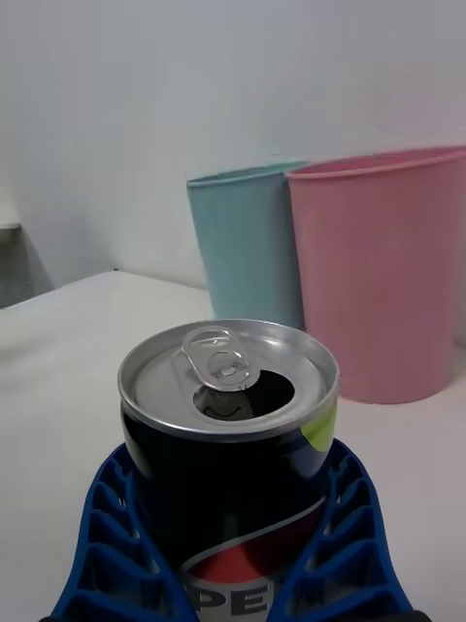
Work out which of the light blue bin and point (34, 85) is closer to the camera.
the light blue bin
